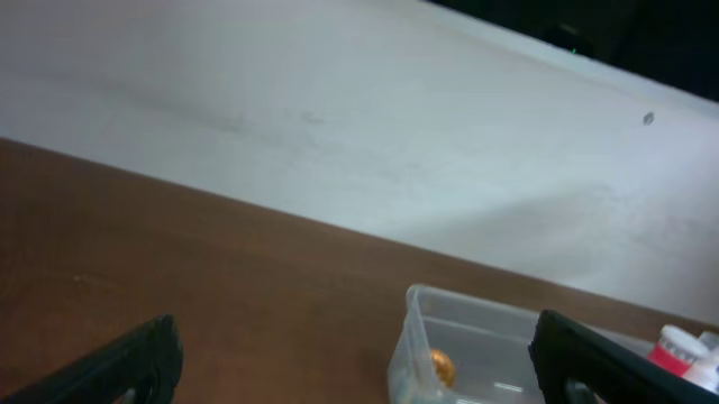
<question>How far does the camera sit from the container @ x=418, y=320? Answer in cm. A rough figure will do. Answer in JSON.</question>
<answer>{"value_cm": 31}</answer>
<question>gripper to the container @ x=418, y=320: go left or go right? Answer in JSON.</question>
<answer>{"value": "right"}</answer>
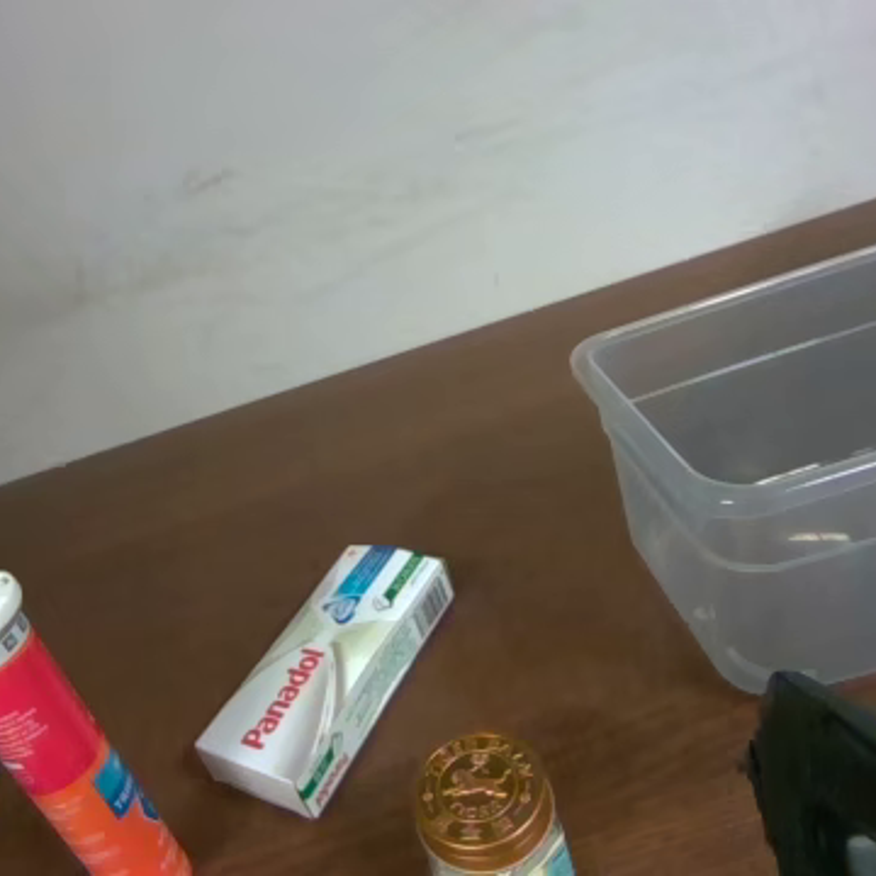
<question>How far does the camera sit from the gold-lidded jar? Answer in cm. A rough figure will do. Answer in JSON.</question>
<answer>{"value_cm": 21}</answer>
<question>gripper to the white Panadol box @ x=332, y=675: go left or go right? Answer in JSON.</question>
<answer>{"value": "left"}</answer>
